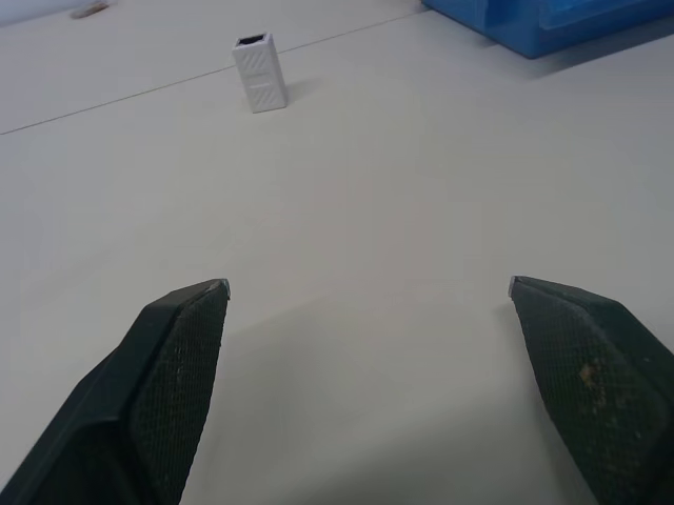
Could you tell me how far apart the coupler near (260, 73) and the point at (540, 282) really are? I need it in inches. ~7.0 in
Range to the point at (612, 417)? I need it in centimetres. ~6.4 cm
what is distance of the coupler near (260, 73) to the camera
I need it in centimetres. ~21.3 cm
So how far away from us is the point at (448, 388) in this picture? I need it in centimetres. ~9.9 cm
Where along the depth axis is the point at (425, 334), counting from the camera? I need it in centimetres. ~11.1 cm
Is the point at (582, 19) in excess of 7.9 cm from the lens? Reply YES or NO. YES
